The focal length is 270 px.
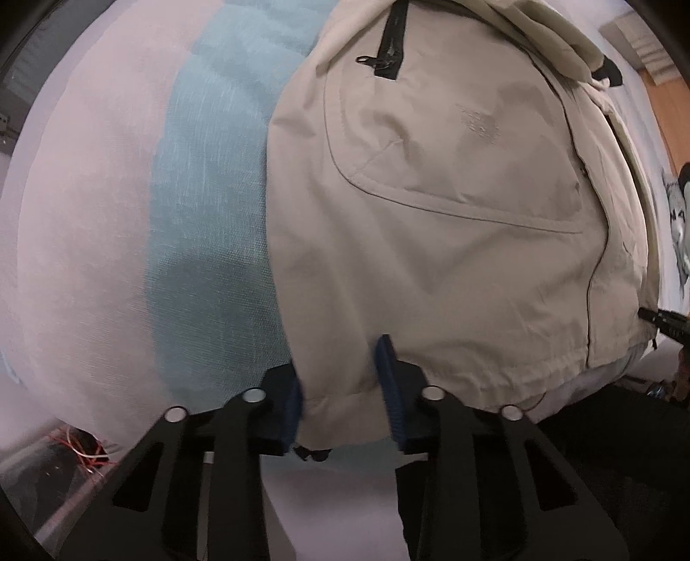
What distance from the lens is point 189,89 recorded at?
0.12 metres

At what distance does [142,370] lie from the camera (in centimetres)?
11.7

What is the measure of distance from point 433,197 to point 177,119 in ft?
0.52

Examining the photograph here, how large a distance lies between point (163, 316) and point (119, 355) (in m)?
0.04

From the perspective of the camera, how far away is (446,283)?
0.12 m

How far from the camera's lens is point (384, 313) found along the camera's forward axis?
0.384ft

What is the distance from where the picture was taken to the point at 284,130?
0.12m

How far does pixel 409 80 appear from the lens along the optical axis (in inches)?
5.16

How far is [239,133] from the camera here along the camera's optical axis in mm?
125

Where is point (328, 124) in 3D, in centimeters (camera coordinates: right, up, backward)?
(-0.7, 8.6, -12.3)

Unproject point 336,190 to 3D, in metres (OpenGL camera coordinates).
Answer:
(-0.003, 0.044, -0.119)

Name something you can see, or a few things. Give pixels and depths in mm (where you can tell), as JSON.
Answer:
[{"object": "black zip", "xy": [390, 43]}, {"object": "beige jacket", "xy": [453, 194], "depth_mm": 124}]

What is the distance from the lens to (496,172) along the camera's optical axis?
0.13m

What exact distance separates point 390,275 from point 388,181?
0.05 m

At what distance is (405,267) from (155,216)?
13.5cm
